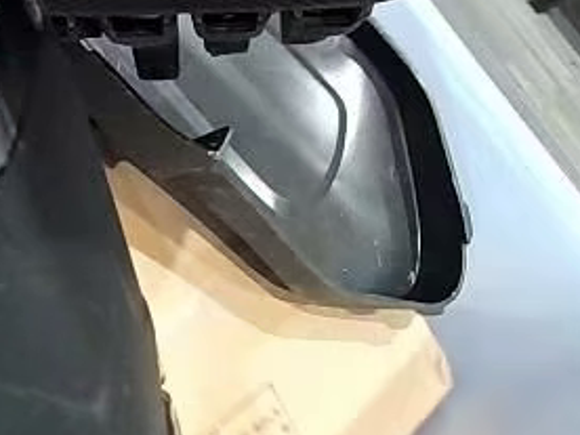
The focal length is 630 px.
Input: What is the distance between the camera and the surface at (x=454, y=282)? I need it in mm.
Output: 308
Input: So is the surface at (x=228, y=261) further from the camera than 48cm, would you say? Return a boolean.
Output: False
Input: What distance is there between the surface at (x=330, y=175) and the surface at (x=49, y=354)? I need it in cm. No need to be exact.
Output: 23
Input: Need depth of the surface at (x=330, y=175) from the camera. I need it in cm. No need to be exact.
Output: 29
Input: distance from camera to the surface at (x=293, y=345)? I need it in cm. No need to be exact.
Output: 27
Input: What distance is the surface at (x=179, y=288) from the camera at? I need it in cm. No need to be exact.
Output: 24
